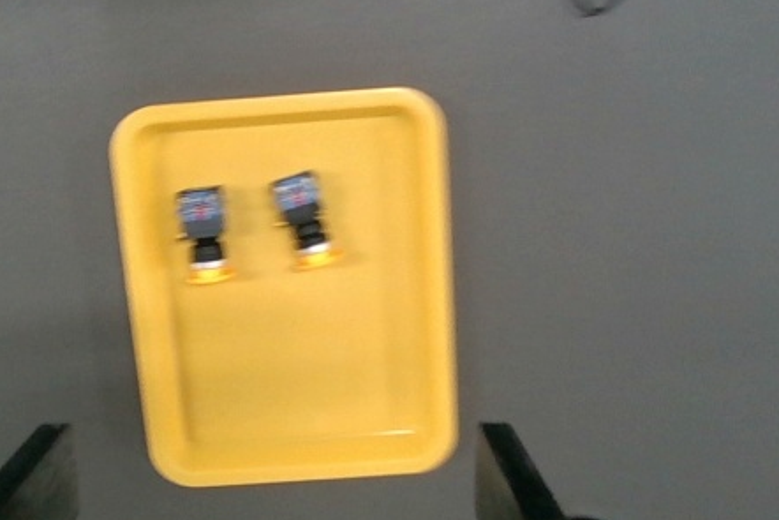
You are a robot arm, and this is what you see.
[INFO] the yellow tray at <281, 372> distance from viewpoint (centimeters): 61
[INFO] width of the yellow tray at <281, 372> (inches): 11
